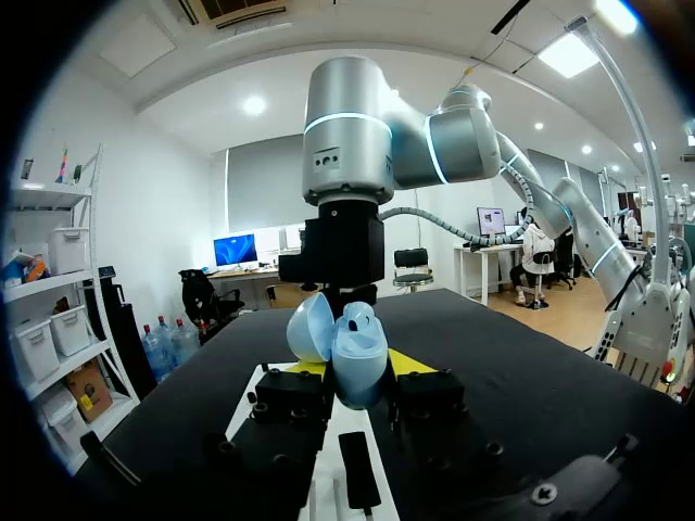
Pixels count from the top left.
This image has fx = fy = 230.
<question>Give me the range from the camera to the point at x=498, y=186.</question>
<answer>around 2.73 meters</answer>
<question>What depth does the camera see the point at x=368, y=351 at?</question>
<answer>around 0.09 meters</answer>
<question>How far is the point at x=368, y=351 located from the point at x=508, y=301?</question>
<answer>around 3.02 meters</answer>
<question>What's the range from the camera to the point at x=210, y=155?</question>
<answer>around 2.58 meters</answer>
